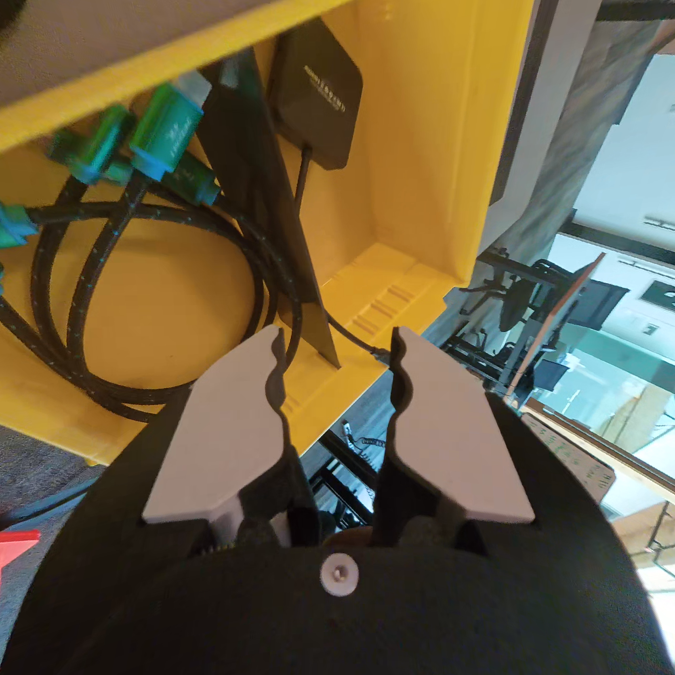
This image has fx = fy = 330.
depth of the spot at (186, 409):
85 mm
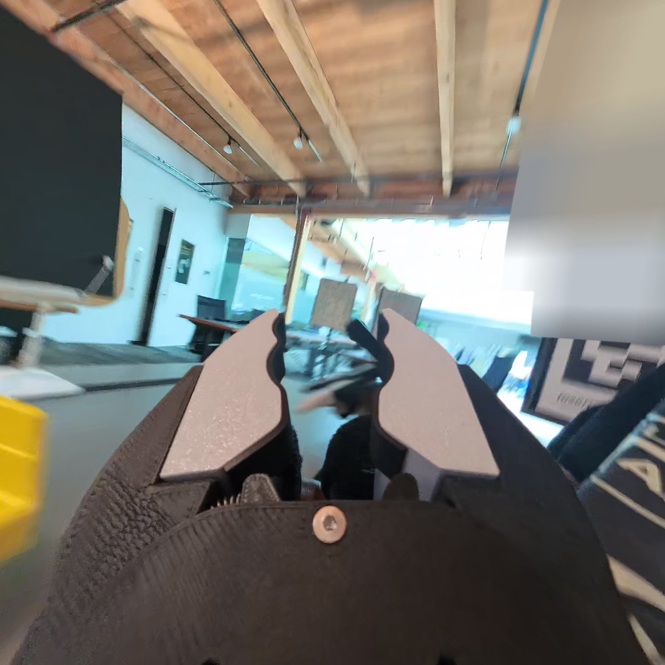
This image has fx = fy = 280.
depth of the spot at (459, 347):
4954 mm
